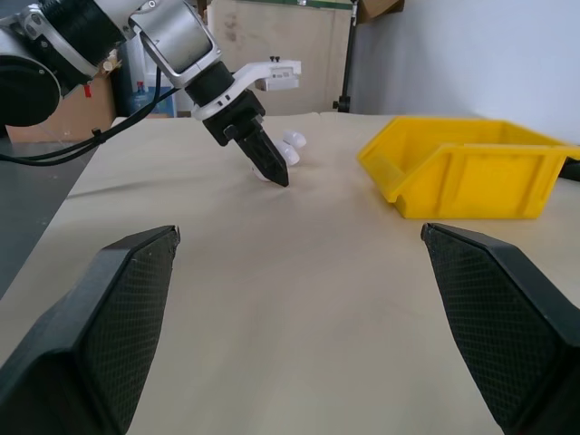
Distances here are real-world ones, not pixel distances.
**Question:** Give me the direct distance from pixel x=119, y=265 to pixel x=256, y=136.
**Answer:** 0.309 m

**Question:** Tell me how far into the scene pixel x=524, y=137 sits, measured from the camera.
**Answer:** 0.397 m

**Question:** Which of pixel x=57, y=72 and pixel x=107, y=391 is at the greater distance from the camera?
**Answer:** pixel x=57, y=72

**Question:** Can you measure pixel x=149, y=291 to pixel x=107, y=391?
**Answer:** 0.023 m

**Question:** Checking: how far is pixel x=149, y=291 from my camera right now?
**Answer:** 0.079 m

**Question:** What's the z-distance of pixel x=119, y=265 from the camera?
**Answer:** 0.070 m

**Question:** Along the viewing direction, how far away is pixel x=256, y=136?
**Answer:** 0.365 m

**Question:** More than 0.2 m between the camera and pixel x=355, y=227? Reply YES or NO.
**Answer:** YES

